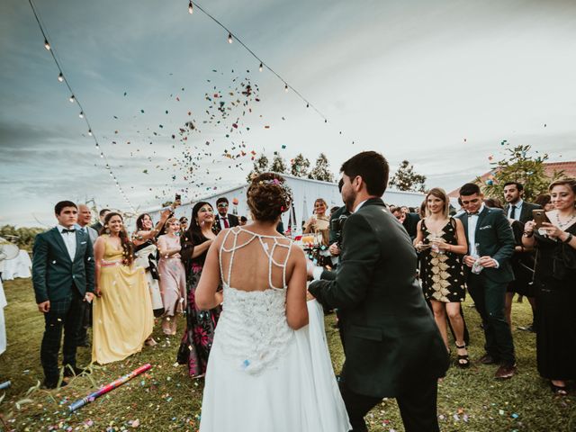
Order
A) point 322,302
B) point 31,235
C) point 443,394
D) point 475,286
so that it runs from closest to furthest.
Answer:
point 322,302 → point 443,394 → point 475,286 → point 31,235

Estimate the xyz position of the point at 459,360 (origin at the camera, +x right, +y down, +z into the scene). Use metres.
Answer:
(2.25, 1.90, 3.59)

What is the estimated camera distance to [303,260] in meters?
1.78

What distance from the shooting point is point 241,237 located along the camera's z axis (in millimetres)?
1824

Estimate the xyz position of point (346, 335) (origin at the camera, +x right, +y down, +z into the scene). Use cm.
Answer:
(36, 73, 166)

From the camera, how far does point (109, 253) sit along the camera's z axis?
452cm

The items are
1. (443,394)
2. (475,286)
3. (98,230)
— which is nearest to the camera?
(443,394)

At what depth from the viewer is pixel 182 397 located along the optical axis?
3.25 meters

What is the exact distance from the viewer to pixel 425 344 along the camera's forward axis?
1.55 meters

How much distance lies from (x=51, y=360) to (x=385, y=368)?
443 centimetres

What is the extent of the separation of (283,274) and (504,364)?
11.1ft

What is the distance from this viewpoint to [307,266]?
77.7 inches

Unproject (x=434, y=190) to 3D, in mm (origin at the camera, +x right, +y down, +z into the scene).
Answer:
(2006, -352, 3748)

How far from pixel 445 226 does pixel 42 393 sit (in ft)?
19.1

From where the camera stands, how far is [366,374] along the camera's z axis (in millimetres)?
1565

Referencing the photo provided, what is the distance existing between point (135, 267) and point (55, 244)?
4.42ft

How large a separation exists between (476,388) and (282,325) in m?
2.81

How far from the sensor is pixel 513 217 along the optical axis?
5090 mm

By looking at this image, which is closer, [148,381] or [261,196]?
[261,196]

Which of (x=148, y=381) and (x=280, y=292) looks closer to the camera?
(x=280, y=292)

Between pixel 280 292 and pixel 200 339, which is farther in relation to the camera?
pixel 200 339

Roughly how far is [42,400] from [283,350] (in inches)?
146

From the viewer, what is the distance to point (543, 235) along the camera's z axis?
288 cm
